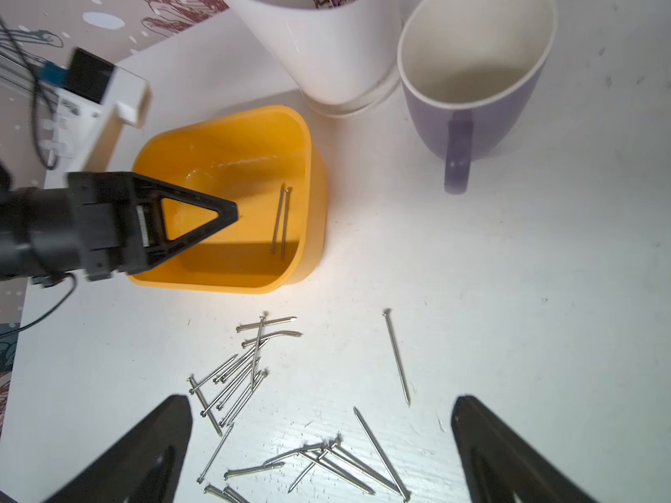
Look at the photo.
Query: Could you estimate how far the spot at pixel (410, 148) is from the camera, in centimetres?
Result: 28
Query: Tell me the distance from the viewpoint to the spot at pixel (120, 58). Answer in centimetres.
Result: 49
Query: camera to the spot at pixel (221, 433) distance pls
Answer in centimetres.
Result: 31
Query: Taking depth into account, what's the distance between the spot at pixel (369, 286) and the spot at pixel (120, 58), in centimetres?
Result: 59
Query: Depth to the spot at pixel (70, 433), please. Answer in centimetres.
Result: 40
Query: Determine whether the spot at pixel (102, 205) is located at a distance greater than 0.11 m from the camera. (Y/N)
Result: Y
